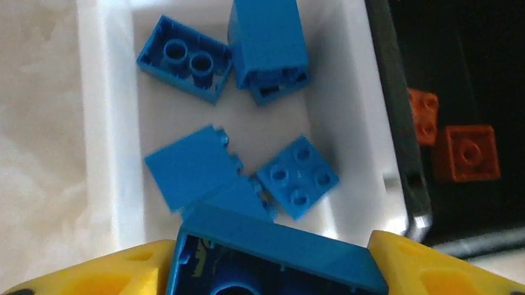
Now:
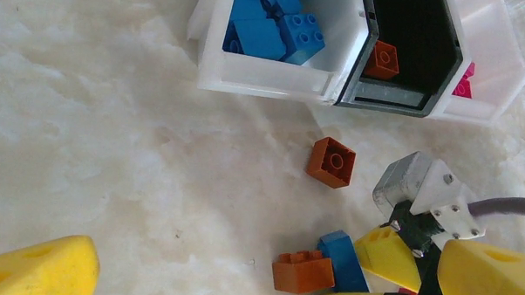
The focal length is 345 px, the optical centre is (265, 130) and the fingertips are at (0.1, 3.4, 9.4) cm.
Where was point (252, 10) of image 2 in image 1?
[212, 176]
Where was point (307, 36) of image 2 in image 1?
[303, 196]
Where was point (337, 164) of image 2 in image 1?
out of view
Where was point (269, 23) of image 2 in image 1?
[239, 189]
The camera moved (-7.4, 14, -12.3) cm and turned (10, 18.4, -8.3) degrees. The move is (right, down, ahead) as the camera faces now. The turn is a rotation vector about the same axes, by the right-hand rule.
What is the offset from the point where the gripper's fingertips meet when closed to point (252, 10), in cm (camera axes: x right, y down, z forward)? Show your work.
Match in image 1: (212, 176)
Lens distortion: small
Corrected for the turn = (212, 176) rotated by (-10, -18.4, 8.3) degrees = (71, 230)
Shift in y = 230 − 10 = 220 px
Pixels from centre = 230 − 130 = 100 px
Depth = (focal length × move down − pixels from centre × move ahead) / shift = (345 × 14 − 100 × (-12.3)) / 220 = (4830 − (-1230)) / 220 = 6060 / 220 = 27.5 cm
Right of the camera = (x − centre x) × depth / focal length = (252 − 265) × 27.5 / 345 = -1.0 cm
Down from the camera = (y − centre y) × depth / focal length = (10 − 130) × 27.5 / 345 = -9.6 cm
Offset = (right, down, depth) − fingertips = (-1.0, -9.6, 27.5) − (0.1, 3.4, 9.4) = (-1.1, -13.0, 18.1) cm
Between the fingers? no
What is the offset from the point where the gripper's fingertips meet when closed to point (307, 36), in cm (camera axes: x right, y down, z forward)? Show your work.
Match in image 1: (303, 196)
Lens distortion: small
Corrected for the turn = (303, 196) rotated by (-10, -18.4, 8.3) degrees = (175, 261)
Shift in y = 261 − 36 = 225 px
Pixels from centre = 261 − 130 = 131 px
Depth = (focal length × move down − pixels from centre × move ahead) / shift = (345 × 14 − 131 × (-12.3)) / 225 = (4830 − (-1611.3)) / 225 = 6441.3 / 225 = 28.6 cm
Right of the camera = (x − centre x) × depth / focal length = (307 − 265) × 28.6 / 345 = 3.5 cm
Down from the camera = (y − centre y) × depth / focal length = (36 − 130) × 28.6 / 345 = -7.8 cm
Offset = (right, down, depth) − fingertips = (3.5, -7.8, 28.6) − (0.1, 3.4, 9.4) = (3.4, -11.2, 19.2) cm
Between the fingers? no
